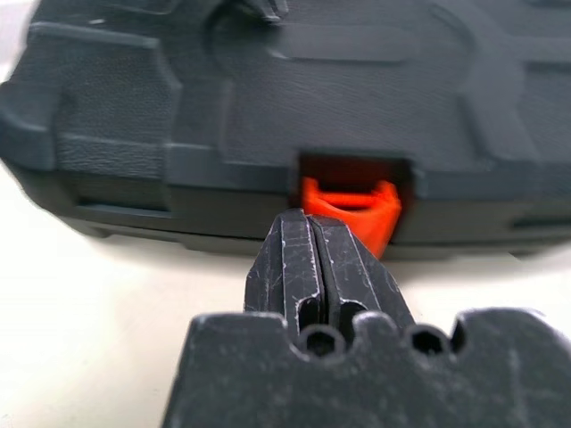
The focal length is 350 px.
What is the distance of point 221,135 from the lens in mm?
112

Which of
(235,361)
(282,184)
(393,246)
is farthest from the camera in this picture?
(393,246)

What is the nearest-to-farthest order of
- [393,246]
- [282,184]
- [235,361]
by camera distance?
[235,361], [282,184], [393,246]

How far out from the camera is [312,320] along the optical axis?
6.3cm

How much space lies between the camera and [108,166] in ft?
0.349

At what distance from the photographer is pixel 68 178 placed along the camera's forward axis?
109 mm

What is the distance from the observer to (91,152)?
0.107 meters

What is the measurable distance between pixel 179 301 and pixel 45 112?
85 mm

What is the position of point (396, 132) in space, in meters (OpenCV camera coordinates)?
(0.038, -0.026, 0.113)

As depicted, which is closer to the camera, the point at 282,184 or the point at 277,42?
the point at 282,184

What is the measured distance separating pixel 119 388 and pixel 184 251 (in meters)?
0.059

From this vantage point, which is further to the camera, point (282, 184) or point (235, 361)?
point (282, 184)

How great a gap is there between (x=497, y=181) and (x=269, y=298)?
84 mm

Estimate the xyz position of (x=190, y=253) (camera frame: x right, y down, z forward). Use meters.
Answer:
(-0.040, 0.018, 0.158)

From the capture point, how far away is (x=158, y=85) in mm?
117

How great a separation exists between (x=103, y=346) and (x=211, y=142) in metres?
0.095

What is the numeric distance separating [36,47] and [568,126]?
18.4 cm

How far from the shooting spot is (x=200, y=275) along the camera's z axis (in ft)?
0.502

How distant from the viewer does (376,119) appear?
0.116 m

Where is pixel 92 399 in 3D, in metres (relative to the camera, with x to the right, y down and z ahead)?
(-0.070, 0.069, 0.130)

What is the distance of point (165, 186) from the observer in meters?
0.109

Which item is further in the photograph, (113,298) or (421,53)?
(113,298)

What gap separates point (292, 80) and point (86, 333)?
5.02 inches
